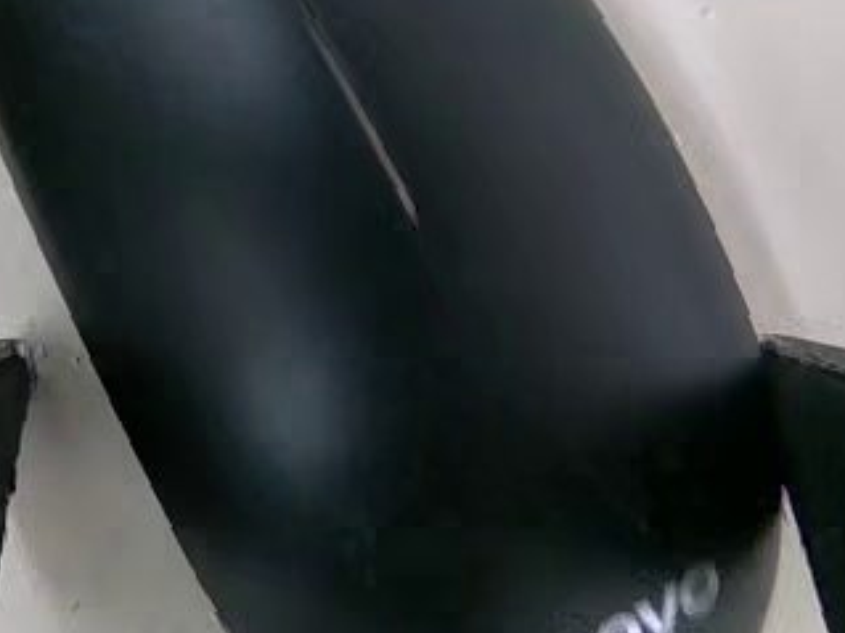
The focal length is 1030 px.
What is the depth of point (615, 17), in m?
0.11
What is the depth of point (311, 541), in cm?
8.7
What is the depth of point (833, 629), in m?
0.09
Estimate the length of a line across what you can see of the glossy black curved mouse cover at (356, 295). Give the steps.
Actual size ≈ 5.9 cm
Opposite edges: (120, 414), (668, 140)
Apparent size = √((668 − 120)² + (414 − 140)²) = 613 px
